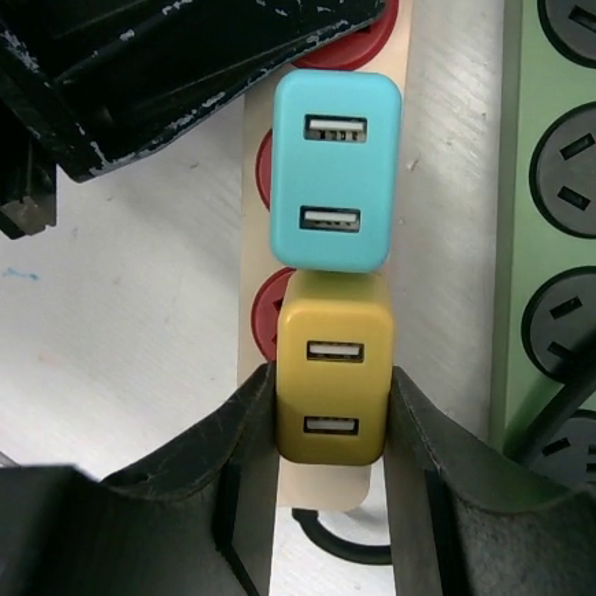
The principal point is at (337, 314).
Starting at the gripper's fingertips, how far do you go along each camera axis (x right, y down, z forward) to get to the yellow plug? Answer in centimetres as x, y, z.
(0.1, -1.8, -3.0)

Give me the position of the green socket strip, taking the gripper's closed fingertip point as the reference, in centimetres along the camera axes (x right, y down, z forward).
(7.1, -5.6, -0.3)

